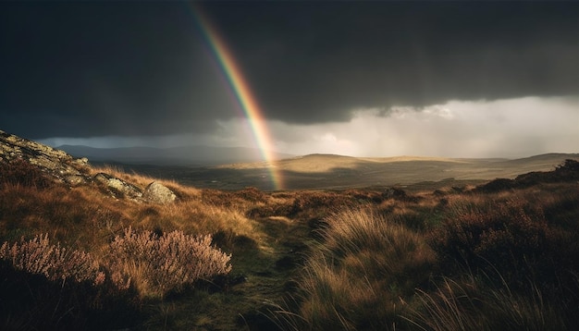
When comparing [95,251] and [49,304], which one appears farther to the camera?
[95,251]

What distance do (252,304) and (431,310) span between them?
109 inches

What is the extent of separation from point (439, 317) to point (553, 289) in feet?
3.95

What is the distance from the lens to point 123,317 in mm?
3617

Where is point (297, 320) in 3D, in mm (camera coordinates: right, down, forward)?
(100, 1966, 3529)

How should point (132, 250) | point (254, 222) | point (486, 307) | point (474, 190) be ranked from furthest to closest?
point (474, 190) > point (254, 222) > point (132, 250) > point (486, 307)

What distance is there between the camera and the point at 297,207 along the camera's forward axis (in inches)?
599

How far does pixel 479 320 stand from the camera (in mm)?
2467

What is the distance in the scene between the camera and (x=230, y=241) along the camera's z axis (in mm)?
7855

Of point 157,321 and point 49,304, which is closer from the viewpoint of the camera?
point 49,304

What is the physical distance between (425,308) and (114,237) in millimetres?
6319

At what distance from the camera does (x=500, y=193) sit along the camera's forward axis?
48.1 feet

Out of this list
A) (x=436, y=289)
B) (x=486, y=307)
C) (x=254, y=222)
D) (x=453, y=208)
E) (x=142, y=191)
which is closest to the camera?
(x=486, y=307)

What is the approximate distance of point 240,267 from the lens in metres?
6.56

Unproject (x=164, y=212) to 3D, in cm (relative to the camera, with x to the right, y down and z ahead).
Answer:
(-407, 152, 904)

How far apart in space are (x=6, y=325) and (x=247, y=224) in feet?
25.7

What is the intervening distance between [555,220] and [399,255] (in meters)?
4.18

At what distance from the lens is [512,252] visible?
3.83 meters

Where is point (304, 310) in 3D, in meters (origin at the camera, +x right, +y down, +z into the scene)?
(0.19, 1.78, 3.41)

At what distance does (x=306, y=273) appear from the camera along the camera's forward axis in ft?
17.2

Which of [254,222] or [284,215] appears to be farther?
[284,215]

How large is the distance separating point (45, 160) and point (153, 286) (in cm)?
1077

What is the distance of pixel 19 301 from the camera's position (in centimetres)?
308
